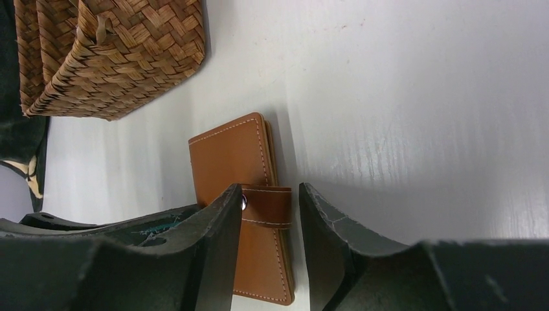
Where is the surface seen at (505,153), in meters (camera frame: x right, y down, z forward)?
(0.081, -0.001, 0.097)

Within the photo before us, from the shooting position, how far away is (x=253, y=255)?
16.0cm

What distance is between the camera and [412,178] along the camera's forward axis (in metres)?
0.117

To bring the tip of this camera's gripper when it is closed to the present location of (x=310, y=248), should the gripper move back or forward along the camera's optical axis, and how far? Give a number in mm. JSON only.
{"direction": "back", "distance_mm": 43}

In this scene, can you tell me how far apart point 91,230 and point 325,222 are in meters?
0.151

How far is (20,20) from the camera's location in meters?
0.266

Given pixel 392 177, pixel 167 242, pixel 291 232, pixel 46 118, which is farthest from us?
pixel 46 118

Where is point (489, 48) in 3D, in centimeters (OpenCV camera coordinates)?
(7.7, -3.9, 9.9)

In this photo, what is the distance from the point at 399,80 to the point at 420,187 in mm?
46

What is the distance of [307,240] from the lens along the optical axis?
0.115 meters

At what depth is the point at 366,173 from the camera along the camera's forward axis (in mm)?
130

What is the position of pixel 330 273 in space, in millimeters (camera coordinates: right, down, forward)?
(14, 29, 69)

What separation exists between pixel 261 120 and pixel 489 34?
10.5cm

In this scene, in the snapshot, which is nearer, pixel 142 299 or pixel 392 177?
pixel 142 299

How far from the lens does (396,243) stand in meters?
0.073

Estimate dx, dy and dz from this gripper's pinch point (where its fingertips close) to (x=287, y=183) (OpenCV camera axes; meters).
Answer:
(0.010, -0.002, 0.010)

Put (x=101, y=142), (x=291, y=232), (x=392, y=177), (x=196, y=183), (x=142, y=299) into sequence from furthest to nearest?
(x=101, y=142), (x=196, y=183), (x=291, y=232), (x=392, y=177), (x=142, y=299)

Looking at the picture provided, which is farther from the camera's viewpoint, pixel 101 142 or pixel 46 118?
pixel 46 118

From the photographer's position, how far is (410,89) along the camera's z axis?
0.382 feet

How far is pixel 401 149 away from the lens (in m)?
0.120

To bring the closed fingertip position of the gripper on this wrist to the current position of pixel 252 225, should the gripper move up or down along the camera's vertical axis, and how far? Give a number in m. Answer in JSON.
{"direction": "down", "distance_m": 0.022}

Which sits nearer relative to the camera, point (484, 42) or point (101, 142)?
point (484, 42)

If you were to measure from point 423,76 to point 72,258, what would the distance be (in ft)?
0.410

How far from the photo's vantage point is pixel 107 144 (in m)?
0.333

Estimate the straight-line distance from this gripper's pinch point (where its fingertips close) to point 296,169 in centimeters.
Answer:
1.9

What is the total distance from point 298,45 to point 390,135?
70 mm

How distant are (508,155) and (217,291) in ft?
0.352
